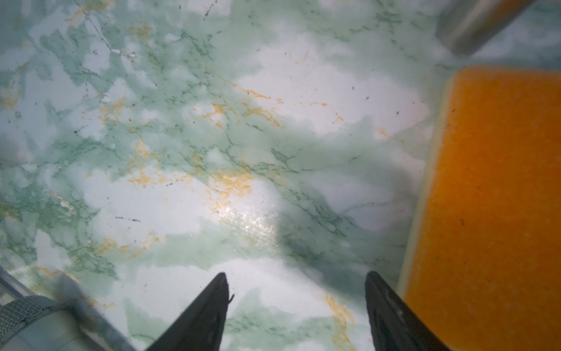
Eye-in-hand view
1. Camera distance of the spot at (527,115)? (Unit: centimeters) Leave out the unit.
7.6
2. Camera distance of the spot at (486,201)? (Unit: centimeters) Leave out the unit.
8.1
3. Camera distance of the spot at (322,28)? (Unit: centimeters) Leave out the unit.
11.4
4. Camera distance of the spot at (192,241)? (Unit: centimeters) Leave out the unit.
14.5
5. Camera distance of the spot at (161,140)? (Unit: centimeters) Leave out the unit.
14.8
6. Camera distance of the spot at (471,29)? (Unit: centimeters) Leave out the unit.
8.5
